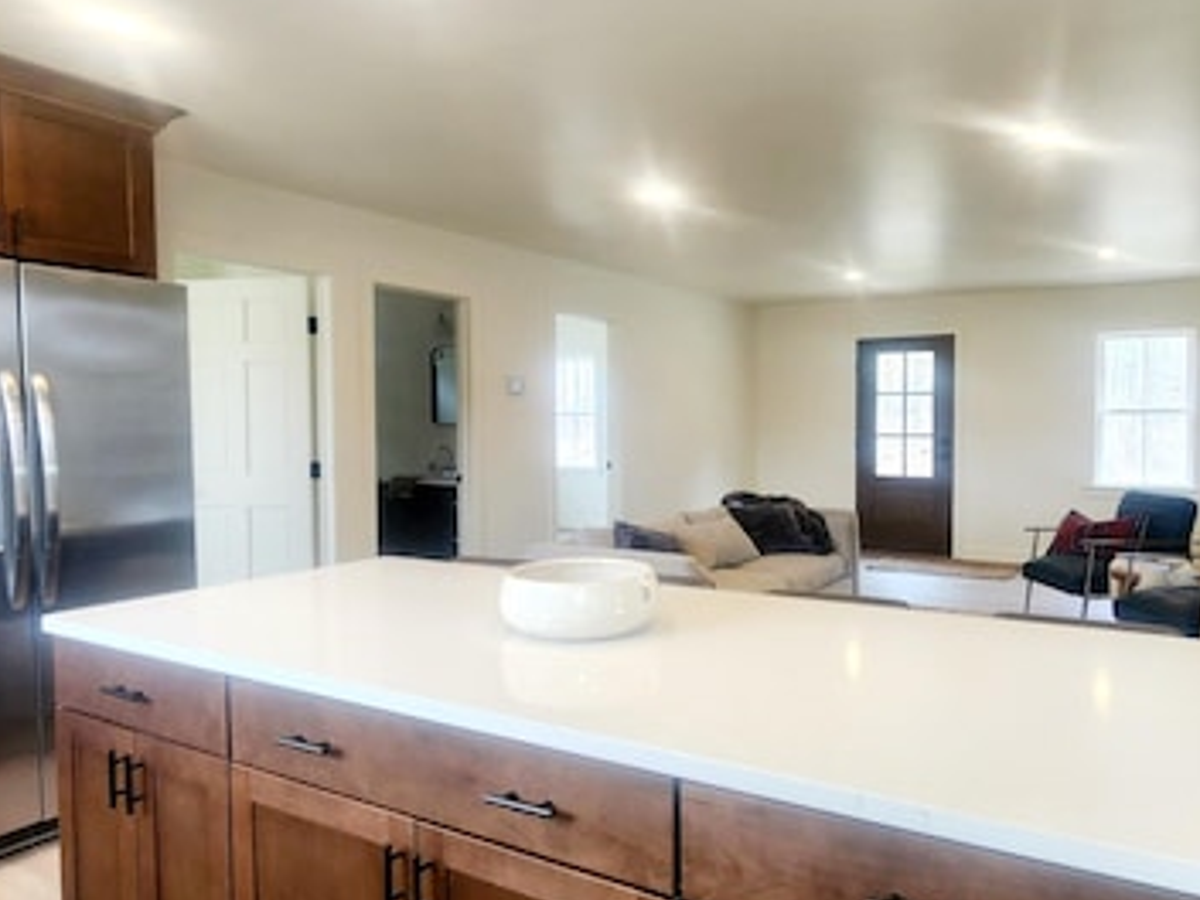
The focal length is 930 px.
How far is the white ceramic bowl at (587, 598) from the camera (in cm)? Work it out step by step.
Edge pixels: (498, 598), (655, 598)
Physical size ~ 28.6 cm
Apparent size = 655 - 498 = 157 px
Distance from the camera = focal length * physical size / apparent size = 930 * 28.6 / 157 = 169.4 cm
